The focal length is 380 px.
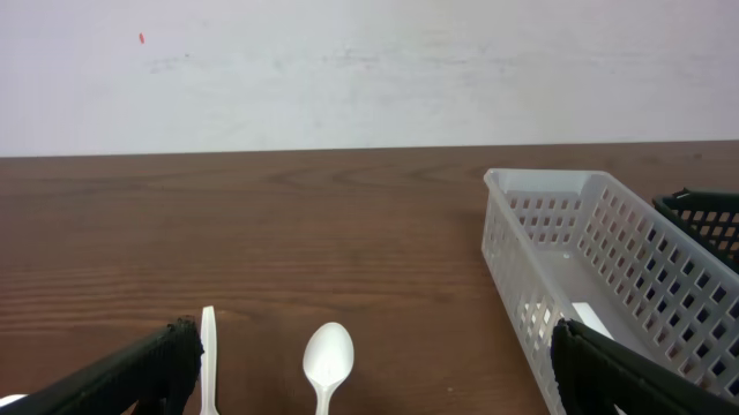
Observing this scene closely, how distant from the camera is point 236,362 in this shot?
0.277m

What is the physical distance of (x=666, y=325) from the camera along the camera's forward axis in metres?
0.276

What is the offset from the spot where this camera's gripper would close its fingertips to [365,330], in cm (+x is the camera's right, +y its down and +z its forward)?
(-0.5, 6.7, 21.3)

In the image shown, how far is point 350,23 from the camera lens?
0.507m

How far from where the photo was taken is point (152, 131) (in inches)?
21.73

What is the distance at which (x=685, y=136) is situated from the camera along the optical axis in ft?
2.259

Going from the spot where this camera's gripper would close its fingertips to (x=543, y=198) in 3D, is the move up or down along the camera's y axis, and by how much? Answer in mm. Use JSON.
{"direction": "up", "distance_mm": 43}

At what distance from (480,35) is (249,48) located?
1.072 ft

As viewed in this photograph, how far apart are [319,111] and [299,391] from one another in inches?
16.19

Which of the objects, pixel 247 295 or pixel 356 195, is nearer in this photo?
pixel 247 295

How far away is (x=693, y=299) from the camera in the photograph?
0.265 meters

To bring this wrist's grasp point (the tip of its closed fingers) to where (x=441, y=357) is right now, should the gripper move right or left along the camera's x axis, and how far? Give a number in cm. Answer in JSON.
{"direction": "right", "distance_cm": 5.4}

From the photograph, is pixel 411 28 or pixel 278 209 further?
pixel 411 28

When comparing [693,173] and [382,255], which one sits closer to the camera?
[382,255]

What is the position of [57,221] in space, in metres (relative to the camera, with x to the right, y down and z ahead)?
(-0.354, 0.016, 0.416)

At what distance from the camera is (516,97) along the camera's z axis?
598mm

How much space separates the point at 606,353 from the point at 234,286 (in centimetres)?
32.3

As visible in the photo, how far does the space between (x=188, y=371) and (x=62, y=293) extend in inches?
13.05

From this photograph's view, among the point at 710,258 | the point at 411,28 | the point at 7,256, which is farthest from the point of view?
the point at 411,28

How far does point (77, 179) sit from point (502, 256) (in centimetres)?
54.3

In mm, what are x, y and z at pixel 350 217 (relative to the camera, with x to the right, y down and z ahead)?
(-26, 11, 445)

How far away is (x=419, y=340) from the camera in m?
0.301

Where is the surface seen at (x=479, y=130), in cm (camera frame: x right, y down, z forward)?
(17.7, -12.7, 61.9)

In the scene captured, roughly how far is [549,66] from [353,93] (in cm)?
30.6

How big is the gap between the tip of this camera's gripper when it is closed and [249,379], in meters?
0.211

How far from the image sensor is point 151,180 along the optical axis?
19.77 inches

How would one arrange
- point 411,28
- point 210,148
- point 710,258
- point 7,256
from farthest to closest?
1. point 210,148
2. point 411,28
3. point 7,256
4. point 710,258
